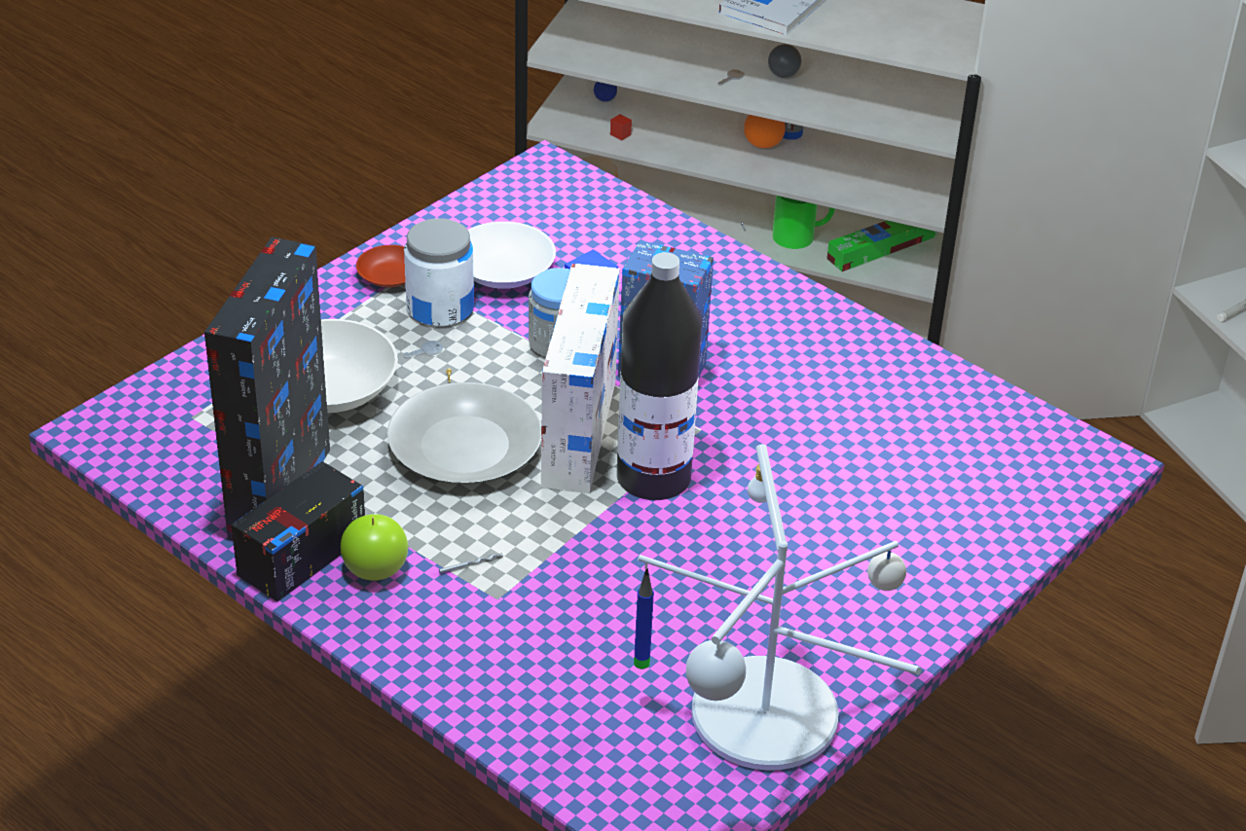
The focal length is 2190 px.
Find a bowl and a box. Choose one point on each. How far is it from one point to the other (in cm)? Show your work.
Bowl: at (383, 266), depth ≈ 286.6 cm
Box: at (579, 378), depth ≈ 243.5 cm
Offset across the image ≈ 30.7 cm
Depth offset = 286.6 − 243.5 = 43.1 cm
Distance = √(offset across the image² + depth offset²) = √(30.7² + 43.1²) = 52.9 cm
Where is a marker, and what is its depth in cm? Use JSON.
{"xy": [643, 623], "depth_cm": 221.5}
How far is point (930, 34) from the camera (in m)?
3.551
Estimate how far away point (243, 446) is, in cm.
236.2
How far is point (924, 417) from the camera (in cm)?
267.0
